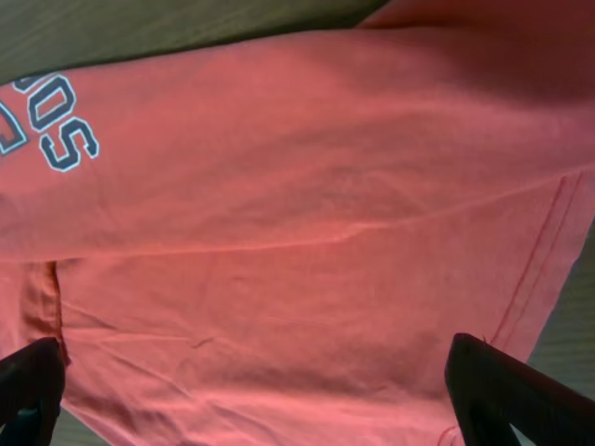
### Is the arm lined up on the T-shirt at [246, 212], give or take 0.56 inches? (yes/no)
no

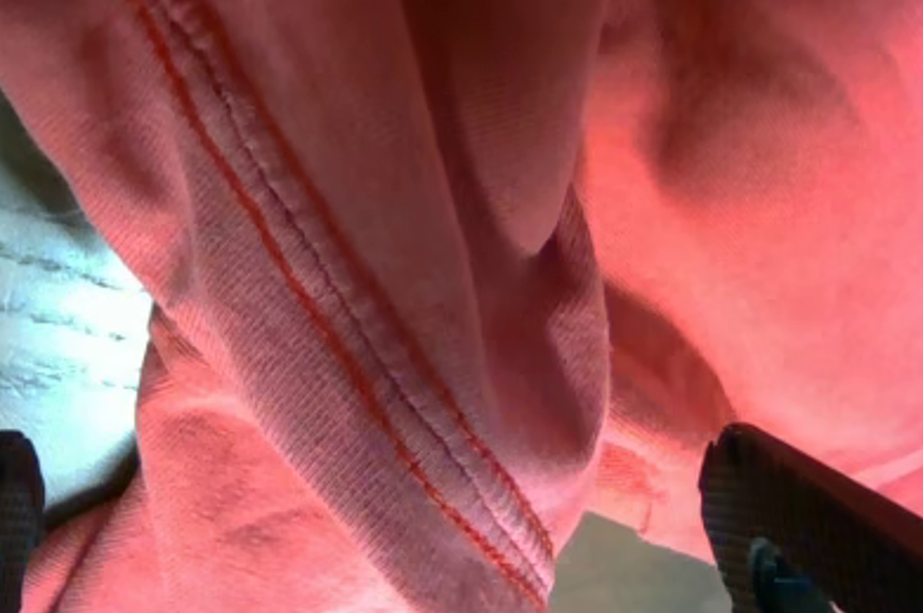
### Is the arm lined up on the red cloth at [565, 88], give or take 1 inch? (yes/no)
no

